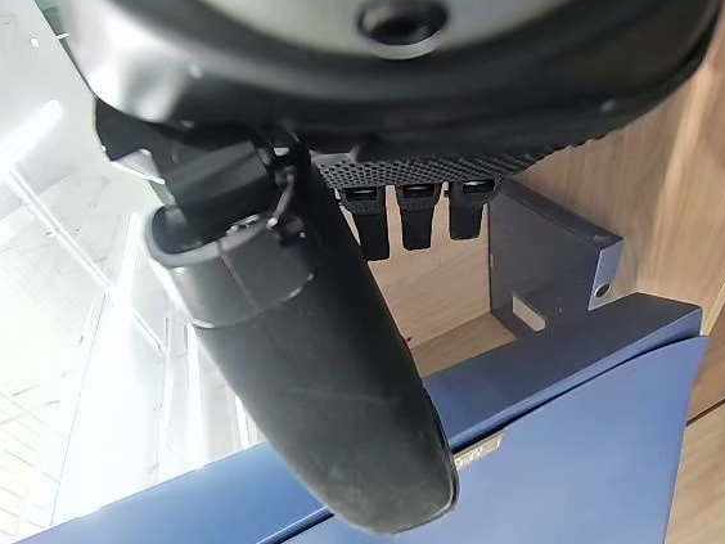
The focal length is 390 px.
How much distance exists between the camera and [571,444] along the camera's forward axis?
0.579ft

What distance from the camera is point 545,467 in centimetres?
17.7

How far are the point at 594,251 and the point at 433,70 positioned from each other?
54.1 centimetres

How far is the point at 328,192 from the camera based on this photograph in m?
0.07

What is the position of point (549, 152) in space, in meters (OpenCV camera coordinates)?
(0.031, -0.020, 0.065)

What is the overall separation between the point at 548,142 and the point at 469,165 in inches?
1.09

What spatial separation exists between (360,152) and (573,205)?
0.58m

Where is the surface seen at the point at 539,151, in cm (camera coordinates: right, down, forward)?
(2.9, -1.9, 6.3)

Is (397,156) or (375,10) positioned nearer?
(375,10)

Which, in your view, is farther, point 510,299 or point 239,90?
point 510,299

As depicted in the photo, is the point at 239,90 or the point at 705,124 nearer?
the point at 239,90

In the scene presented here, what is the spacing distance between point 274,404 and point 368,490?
0.03 metres

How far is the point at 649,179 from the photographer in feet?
1.42

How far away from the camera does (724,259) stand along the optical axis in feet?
1.28

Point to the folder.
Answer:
(562, 457)

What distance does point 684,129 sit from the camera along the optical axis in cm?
37.7

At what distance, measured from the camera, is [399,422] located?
0.08 metres

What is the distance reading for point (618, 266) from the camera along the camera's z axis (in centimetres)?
52.1
